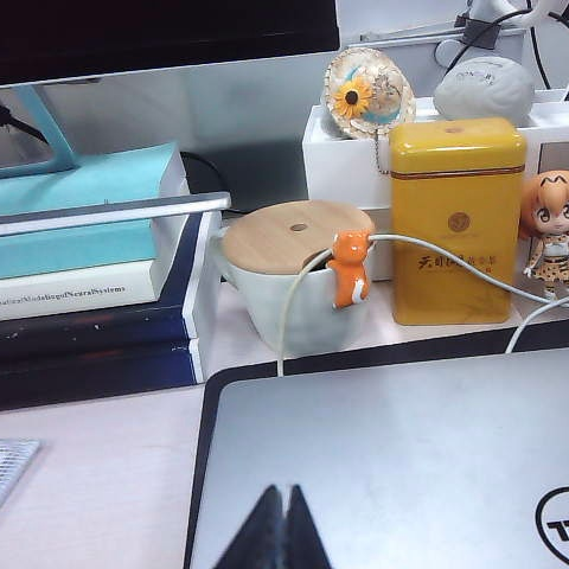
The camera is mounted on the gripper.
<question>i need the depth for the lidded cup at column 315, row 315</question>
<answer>It's about 13.5 inches away.</answer>
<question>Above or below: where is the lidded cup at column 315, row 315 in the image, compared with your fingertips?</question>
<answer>In the image, the lidded cup at column 315, row 315 is above the fingertips.</answer>
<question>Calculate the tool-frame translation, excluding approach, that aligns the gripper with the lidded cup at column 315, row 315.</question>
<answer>You'd move 0.4 inches left and 4.5 inches down.</answer>
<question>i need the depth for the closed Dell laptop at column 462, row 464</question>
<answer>It's about 9.8 inches away.</answer>
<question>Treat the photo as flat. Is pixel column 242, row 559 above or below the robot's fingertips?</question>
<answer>In the photo, pixel column 242, row 559 is below the robot's fingertips.</answer>
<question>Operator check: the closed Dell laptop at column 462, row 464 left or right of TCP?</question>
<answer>Easy: right.</answer>
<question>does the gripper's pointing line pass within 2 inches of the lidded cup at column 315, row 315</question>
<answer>No.</answer>
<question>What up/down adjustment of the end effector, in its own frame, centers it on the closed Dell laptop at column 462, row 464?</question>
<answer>Move 4.7 inches down.</answer>
